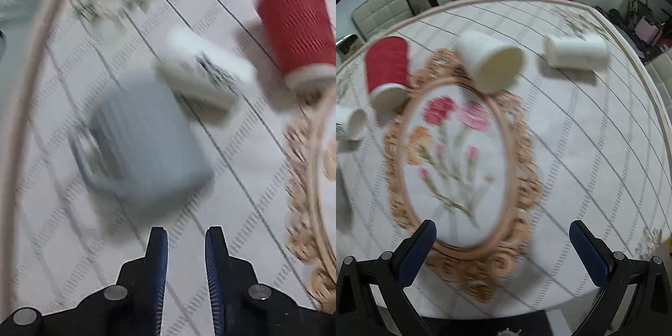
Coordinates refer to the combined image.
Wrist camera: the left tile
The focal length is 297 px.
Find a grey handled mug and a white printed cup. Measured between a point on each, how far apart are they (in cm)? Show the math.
Grey handled mug: pixel (140, 144), depth ~ 24.5 cm
White printed cup: pixel (206, 69), depth ~ 26.6 cm
Difference in the image plane ~ 9.0 cm
Depth difference = 26.6 - 24.5 = 2.1 cm
Straight-line distance = sqrt(difference in the image plane**2 + depth difference**2) = sqrt(9.0**2 + 2.1**2) = 9.2 cm
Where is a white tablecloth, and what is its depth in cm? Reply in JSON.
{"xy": [278, 178], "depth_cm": 29.4}
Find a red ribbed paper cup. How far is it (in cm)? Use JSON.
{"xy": [300, 33], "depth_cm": 26.4}
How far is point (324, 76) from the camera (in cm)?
26.6
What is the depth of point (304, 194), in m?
0.287
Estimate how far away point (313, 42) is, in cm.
26.1
